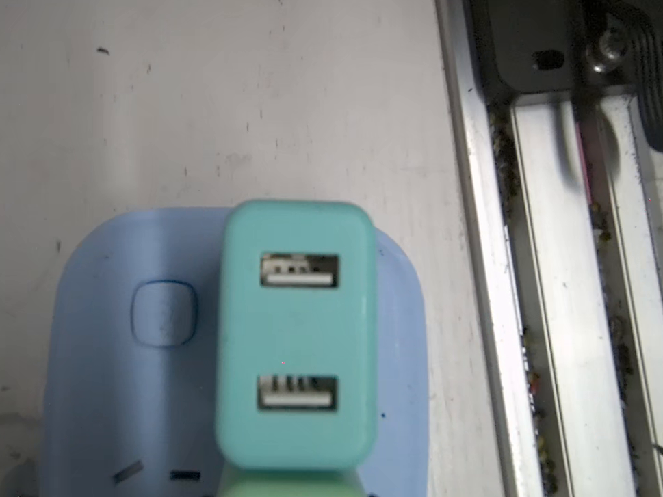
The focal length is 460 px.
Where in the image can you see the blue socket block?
(116, 422)

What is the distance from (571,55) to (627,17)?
0.059 ft

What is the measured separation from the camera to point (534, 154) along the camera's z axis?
0.525ft

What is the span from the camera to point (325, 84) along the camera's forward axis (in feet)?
0.495

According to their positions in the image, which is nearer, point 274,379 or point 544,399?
point 274,379

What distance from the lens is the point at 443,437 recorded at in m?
0.148

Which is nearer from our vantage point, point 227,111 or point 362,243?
point 362,243

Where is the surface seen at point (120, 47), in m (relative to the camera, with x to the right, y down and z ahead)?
(-0.067, -0.059, 0.140)

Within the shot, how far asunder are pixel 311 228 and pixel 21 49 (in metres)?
0.125

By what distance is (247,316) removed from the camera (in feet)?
0.236

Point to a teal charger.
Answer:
(294, 336)

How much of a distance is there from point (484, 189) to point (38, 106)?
0.143 m

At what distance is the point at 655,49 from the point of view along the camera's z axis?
0.150 metres

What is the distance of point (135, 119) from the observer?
0.454 ft

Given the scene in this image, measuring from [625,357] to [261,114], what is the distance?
0.459ft

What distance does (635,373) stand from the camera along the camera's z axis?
0.525ft

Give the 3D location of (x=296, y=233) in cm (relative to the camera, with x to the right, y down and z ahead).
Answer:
(-0.6, -0.2, 7.4)

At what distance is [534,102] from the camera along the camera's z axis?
16.1 centimetres

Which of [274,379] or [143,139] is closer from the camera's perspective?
[274,379]
